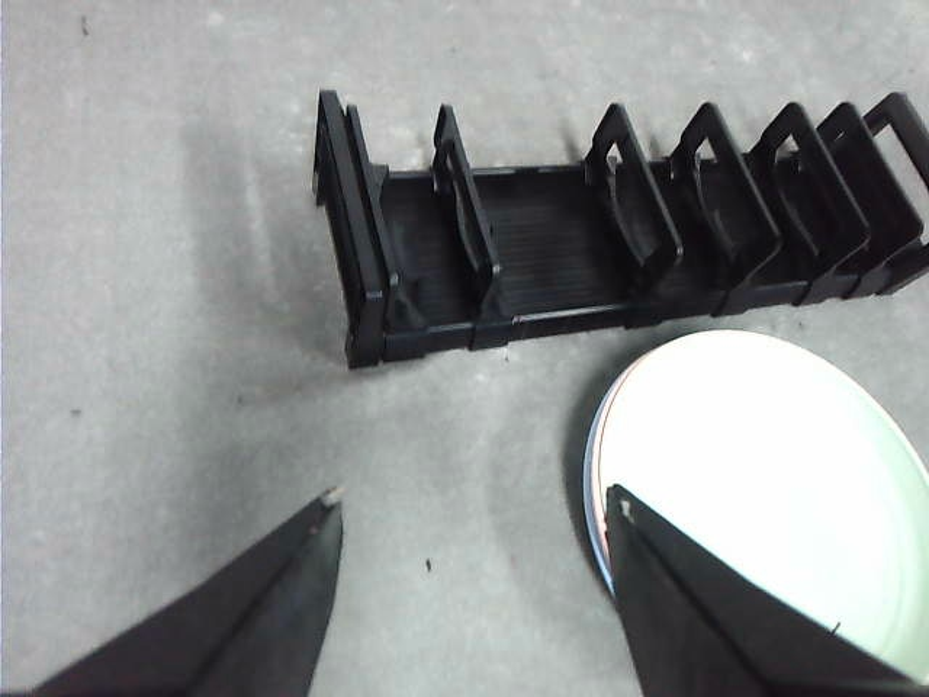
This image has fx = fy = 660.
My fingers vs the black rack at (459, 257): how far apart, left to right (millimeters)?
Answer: left 11 millimeters
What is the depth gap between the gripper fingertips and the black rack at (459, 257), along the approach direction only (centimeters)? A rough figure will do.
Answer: about 28 centimeters
